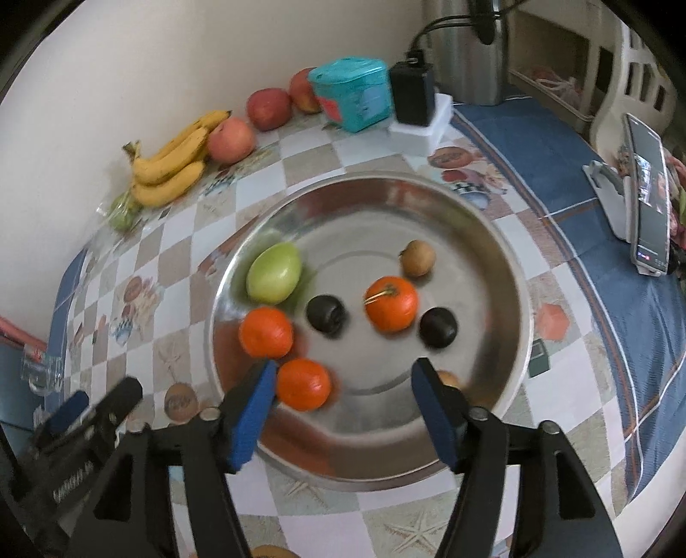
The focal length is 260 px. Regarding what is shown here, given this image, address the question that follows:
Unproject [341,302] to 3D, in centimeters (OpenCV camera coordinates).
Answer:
(0.0, 0.6, 19.0)

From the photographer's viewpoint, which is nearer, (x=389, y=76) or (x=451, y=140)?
(x=389, y=76)

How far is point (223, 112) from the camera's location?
319 mm

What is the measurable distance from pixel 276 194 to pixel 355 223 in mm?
110

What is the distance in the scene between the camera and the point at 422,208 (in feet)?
0.664

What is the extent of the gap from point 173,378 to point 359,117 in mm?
366

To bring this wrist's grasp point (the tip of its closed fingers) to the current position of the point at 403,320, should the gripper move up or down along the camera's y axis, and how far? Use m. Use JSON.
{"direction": "up", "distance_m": 0.020}

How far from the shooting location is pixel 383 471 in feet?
0.420

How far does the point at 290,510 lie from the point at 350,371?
0.124 m

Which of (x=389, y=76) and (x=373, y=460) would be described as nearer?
(x=373, y=460)

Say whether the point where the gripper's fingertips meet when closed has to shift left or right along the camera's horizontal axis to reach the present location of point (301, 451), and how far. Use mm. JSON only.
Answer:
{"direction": "left", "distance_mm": 28}

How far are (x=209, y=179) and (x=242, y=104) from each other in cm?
17.3

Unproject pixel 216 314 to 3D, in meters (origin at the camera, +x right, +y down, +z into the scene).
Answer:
(-0.103, 0.016, 0.198)

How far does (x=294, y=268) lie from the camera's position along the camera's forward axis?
0.204 meters

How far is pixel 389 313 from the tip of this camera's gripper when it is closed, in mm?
51

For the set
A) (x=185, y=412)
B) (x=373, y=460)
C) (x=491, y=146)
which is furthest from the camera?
(x=491, y=146)

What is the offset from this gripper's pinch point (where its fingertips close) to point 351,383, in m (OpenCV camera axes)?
(0.006, 0.026, 0.051)

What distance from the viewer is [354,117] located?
27.2 centimetres

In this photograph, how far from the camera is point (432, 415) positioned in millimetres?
79

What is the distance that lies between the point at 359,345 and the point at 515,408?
126mm

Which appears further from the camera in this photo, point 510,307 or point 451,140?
point 451,140

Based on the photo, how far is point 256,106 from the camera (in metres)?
0.313

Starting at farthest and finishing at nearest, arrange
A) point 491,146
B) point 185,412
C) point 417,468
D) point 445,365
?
point 491,146 → point 185,412 → point 445,365 → point 417,468

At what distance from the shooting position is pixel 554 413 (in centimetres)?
12.9

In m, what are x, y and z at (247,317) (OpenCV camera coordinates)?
(-0.071, 0.017, 0.188)

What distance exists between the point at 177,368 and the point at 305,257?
0.174 metres

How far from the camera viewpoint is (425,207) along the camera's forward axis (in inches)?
7.87
